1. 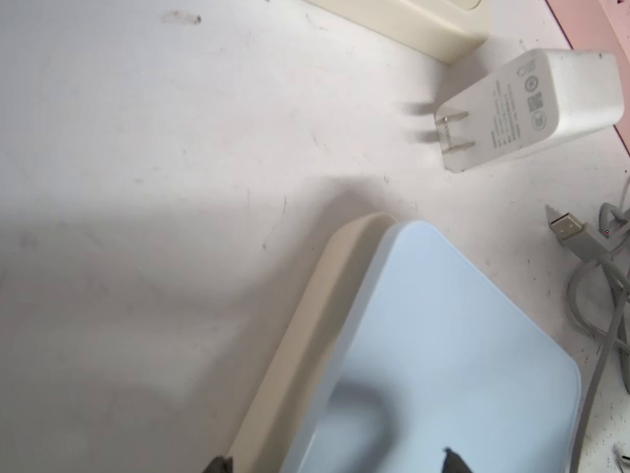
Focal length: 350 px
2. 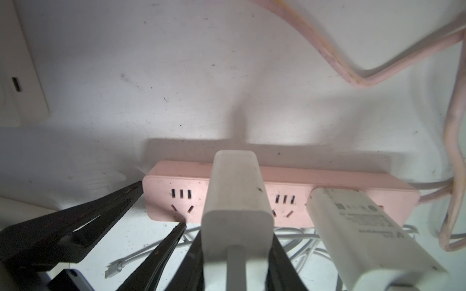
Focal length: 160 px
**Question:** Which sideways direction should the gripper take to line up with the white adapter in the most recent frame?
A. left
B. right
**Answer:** B

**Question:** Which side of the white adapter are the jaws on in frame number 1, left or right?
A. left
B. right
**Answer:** A

